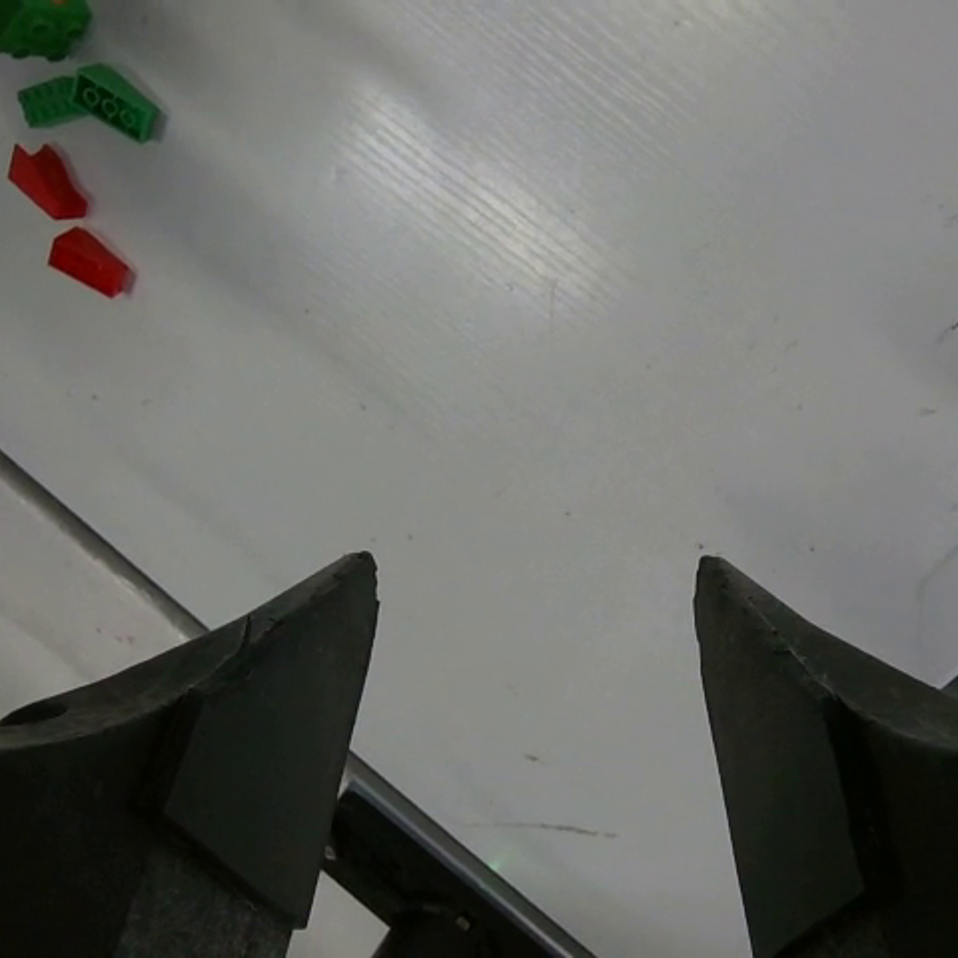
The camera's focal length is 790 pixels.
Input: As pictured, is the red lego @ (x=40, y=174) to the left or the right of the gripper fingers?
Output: left
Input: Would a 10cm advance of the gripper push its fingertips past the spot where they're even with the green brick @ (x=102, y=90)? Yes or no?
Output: no
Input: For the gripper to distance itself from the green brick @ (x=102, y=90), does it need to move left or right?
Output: right
